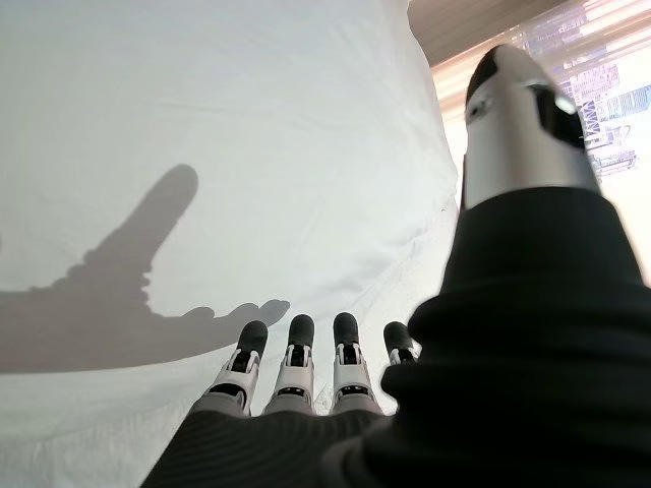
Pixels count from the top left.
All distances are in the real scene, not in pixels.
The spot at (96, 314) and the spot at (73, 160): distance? Around 9 cm.
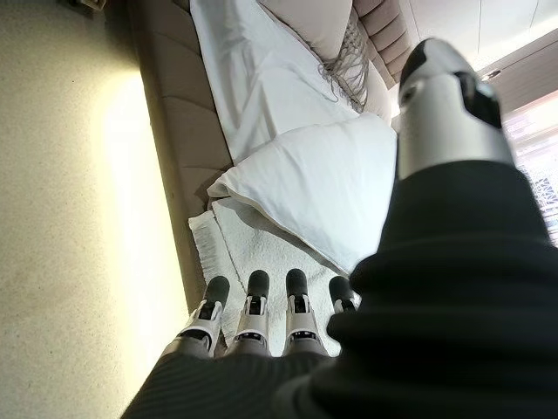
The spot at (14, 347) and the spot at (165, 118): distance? Around 58 cm.
